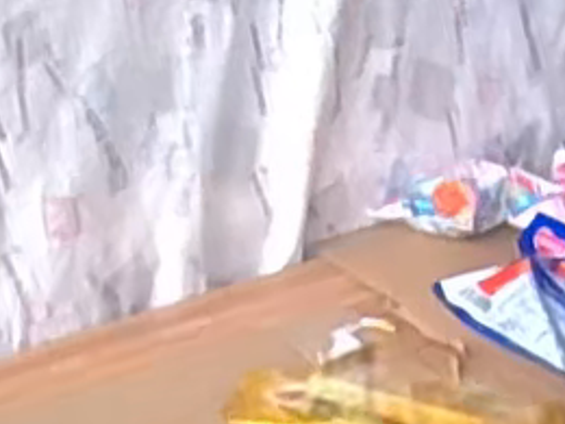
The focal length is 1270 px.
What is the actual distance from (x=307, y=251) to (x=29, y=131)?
25.8cm

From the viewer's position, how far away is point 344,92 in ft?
3.194

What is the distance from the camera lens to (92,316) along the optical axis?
0.912 metres

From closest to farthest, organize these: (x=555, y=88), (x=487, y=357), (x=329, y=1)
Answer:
(x=487, y=357) → (x=329, y=1) → (x=555, y=88)

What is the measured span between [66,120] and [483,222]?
33.2 centimetres

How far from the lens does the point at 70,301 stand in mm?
901

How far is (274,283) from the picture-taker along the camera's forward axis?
96.1 cm

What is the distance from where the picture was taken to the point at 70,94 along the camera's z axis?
0.863m

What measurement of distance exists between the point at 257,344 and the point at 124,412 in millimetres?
111

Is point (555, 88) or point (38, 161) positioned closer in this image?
point (38, 161)

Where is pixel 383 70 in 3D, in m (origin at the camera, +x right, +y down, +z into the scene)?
(0.079, -0.111, 0.989)

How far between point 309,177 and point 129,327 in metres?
0.181

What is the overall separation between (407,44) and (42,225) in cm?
32.2

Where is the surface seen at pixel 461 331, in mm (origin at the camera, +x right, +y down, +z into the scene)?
(120, 80, 847)

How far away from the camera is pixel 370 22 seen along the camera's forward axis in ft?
3.177

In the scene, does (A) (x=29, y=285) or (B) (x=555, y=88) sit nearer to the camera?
(A) (x=29, y=285)

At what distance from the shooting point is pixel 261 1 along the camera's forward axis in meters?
0.915

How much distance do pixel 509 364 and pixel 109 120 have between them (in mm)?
319

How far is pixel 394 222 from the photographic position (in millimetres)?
1039

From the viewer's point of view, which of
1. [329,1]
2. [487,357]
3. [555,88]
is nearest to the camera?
[487,357]

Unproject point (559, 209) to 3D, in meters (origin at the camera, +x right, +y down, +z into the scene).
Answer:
(0.214, -0.002, 0.974)

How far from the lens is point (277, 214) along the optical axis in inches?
38.46
